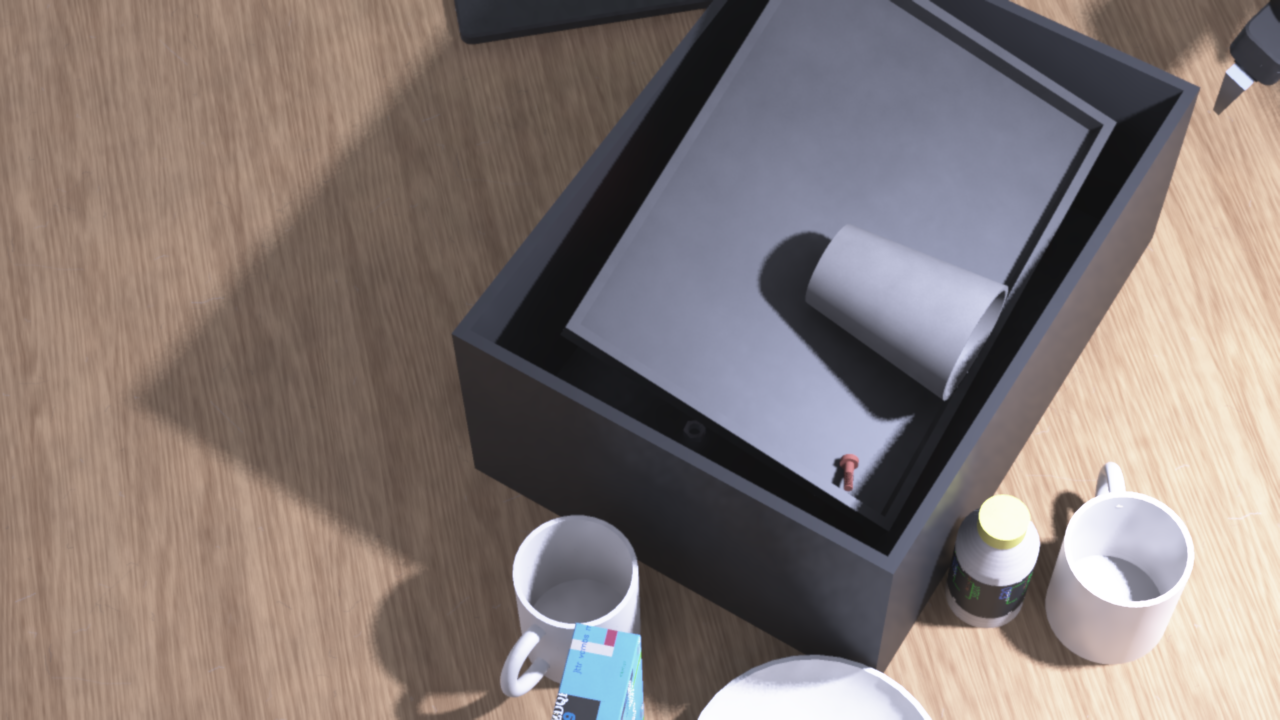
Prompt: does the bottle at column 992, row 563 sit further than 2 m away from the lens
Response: nope

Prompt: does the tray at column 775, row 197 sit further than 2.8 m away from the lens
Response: nope

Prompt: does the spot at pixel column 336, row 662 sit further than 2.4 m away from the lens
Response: nope

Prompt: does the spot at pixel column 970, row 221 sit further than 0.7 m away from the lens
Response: yep

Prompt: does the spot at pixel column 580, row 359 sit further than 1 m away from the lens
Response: yep

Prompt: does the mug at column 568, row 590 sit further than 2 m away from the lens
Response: nope

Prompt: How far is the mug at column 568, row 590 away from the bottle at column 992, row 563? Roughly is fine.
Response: 0.3 m

